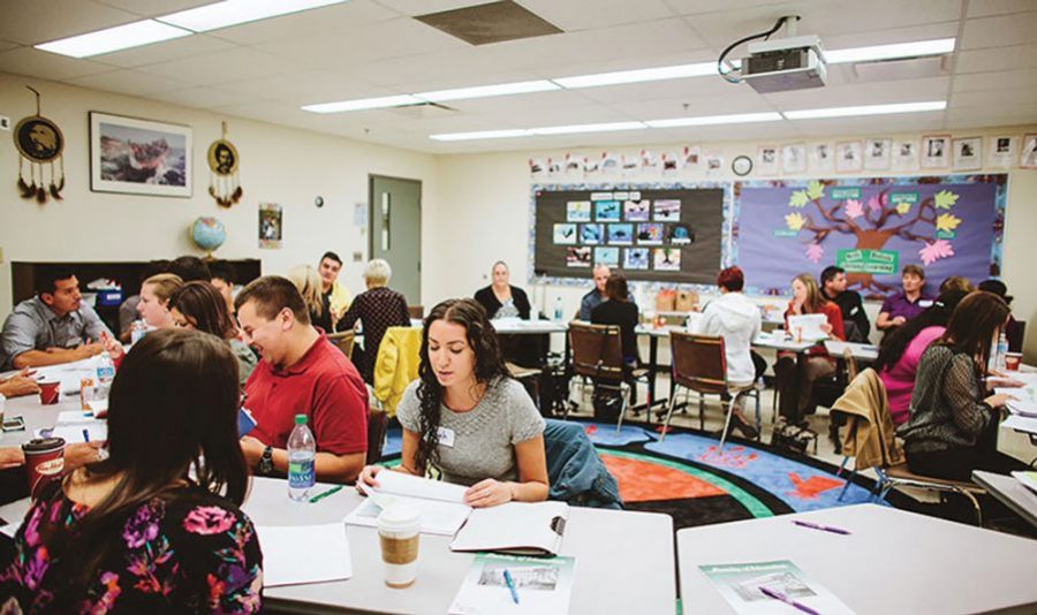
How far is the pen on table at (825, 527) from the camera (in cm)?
184.6
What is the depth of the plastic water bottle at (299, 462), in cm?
198.5
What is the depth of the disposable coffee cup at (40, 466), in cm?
189.4
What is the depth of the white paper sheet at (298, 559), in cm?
162.7
